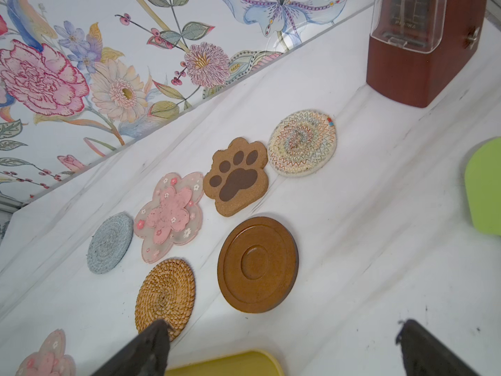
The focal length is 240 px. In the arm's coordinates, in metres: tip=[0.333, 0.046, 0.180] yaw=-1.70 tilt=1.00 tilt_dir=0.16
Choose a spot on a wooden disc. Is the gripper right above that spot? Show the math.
Wooden disc: at (259, 260)
Where the gripper would land: (347, 329)
Gap right in the picture ≈ -0.099 m
Gap up in the picture ≈ 0.071 m
Picture right, in the arm's axes = (cos(yaw), sin(yaw)) = (cos(-1.70), sin(-1.70)) = (-0.129, -0.992)
Picture up, in the arm's axes = (-sin(yaw), cos(yaw)) = (0.992, -0.129)
Move = gap right × picture right + gap up × picture up = -0.099 × (-0.129, -0.992) + 0.071 × (0.992, -0.129) = (0.083, 0.089) m
Target = tip + move = (0.333, 0.046) + (0.083, 0.089) = (0.416, 0.135) m
Length of the move = √(0.083² + 0.089²) = 0.122 m
Lined up (within 0.02 m)? 0.122 ≥ 0.02, so no
